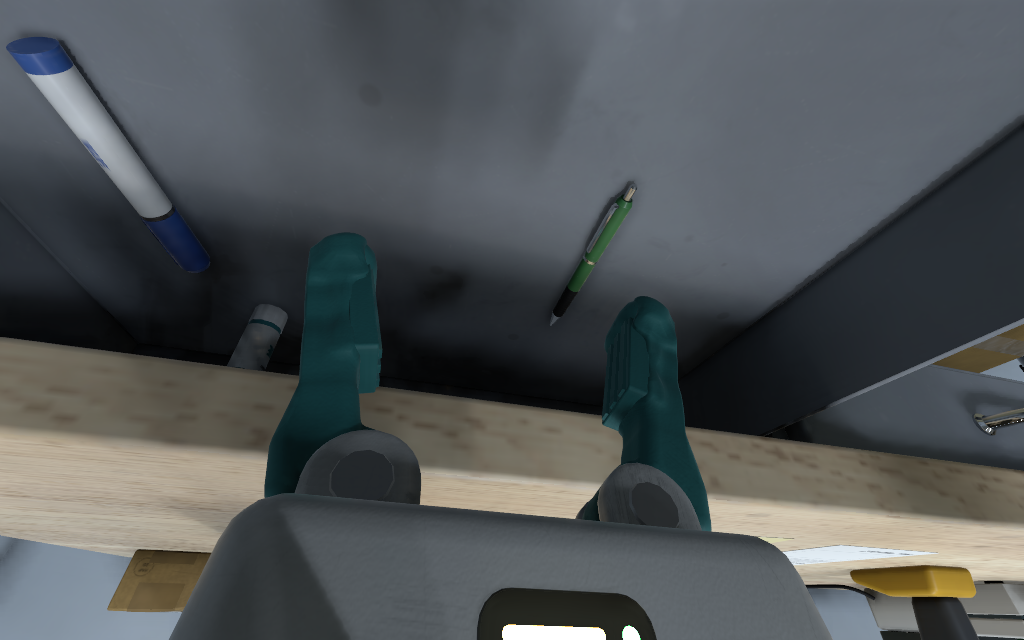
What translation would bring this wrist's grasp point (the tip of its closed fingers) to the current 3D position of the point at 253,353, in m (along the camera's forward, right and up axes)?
(0.180, -0.193, -0.033)

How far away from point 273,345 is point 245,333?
0.02m

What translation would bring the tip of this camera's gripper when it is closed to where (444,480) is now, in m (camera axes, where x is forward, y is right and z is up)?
(0.050, -0.026, -0.077)

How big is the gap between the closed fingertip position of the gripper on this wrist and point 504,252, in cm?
15.5

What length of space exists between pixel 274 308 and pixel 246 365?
0.176ft

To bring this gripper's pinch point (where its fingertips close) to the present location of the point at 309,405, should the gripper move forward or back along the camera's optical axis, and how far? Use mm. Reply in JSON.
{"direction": "back", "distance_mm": 53}

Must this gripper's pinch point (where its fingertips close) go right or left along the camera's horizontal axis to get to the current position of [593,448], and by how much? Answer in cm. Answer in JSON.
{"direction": "right", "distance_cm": 4.3}

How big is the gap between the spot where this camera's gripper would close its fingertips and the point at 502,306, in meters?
0.20

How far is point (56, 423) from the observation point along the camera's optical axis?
14.4 cm

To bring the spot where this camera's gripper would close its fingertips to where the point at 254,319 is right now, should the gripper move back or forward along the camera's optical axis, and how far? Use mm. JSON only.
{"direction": "forward", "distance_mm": 195}

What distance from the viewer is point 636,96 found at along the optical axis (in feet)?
0.62

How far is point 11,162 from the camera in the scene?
22.5cm

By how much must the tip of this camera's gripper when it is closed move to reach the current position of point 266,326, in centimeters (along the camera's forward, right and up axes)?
(19.4, -19.2, -1.3)

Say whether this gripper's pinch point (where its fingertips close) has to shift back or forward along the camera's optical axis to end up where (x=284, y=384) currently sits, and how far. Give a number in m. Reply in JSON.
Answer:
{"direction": "forward", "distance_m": 0.049}

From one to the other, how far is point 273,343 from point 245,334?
20 mm

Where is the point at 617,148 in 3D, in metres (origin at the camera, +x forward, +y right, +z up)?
(0.209, 0.055, 0.090)

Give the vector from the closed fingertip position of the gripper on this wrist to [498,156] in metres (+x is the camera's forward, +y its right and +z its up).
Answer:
(0.092, -0.004, 0.080)

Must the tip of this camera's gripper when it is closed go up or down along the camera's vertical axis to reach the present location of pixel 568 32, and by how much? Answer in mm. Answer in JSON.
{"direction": "up", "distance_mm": 113}

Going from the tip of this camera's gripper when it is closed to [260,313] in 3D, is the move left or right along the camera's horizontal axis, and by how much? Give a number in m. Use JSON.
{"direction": "left", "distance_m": 0.199}

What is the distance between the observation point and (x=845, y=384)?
0.832 feet
